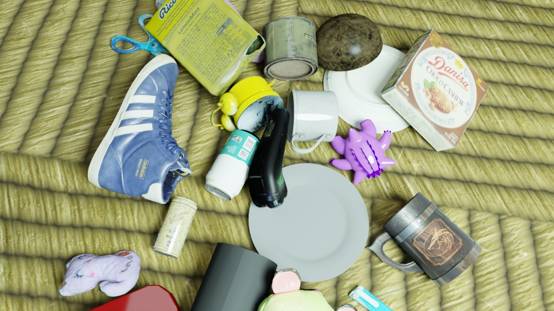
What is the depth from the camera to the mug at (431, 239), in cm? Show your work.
Edges: (393, 216), (458, 276)
Real size parallel to the image plane ~ 12.5 cm
Size in pixels = sqrt((458 - 393)**2 + (276 - 216)**2) = 88 px
Focal length ~ 400 px
Distance = focal length * real size / size in pixels = 400 * 12.5 / 88 = 56.8 cm
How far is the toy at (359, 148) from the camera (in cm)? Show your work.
Edges: (331, 164), (390, 131)
Real size parallel to the image plane ~ 10.5 cm
Size in pixels = sqrt((390 - 331)**2 + (164 - 131)**2) = 68 px
Distance = focal length * real size / size in pixels = 400 * 10.5 / 68 = 61.8 cm
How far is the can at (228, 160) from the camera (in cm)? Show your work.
Edges: (252, 133), (215, 195)
Real size parallel to the image plane ~ 10.8 cm
Size in pixels = sqrt((252 - 215)**2 + (195 - 133)**2) = 72 px
Distance = focal length * real size / size in pixels = 400 * 10.8 / 72 = 60.0 cm
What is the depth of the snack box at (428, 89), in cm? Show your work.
Edges: (402, 59), (468, 125)
Real size parallel to the image plane ~ 15.2 cm
Size in pixels = sqrt((468 - 402)**2 + (125 - 59)**2) = 93 px
Distance = focal length * real size / size in pixels = 400 * 15.2 / 93 = 65.4 cm
